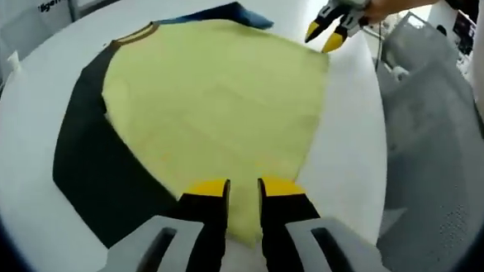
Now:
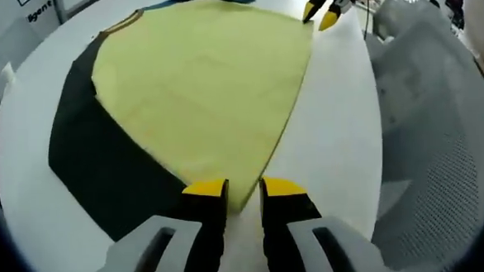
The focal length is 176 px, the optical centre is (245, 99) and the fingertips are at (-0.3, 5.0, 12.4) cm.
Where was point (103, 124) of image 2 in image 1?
[114, 147]
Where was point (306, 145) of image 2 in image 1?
[319, 185]
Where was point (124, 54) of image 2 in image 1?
[137, 71]
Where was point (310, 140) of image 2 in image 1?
[323, 179]
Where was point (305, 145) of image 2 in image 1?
[318, 184]
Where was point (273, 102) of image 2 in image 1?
[290, 142]
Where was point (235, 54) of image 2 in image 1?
[253, 86]
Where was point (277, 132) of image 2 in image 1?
[293, 171]
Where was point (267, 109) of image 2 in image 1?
[284, 149]
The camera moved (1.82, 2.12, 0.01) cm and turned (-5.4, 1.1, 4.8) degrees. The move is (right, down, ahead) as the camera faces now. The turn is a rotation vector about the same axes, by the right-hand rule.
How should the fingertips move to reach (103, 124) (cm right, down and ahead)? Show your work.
In image 1: (114, 147)
Lens distortion: too large to triangulate
Depth by eye ≈ 14.9 cm
Right of the camera ≈ -16.0 cm
Down from the camera ≈ 2.8 cm
Offset = (right, down, depth) − fingertips = (-16.0, 2.8, 14.9) − (-0.3, 5.0, 12.4) = (-15.7, -2.2, 2.5) cm
Between the fingers? no
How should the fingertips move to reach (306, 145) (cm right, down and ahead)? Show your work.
In image 1: (319, 185)
Lens distortion: too large to triangulate
Depth by eye ≈ 15.6 cm
Right of the camera ≈ 5.8 cm
Down from the camera ≈ 4.4 cm
Offset = (right, down, depth) − fingertips = (5.8, 4.4, 15.6) − (-0.3, 5.0, 12.4) = (6.1, -0.6, 3.2) cm
Between the fingers? no
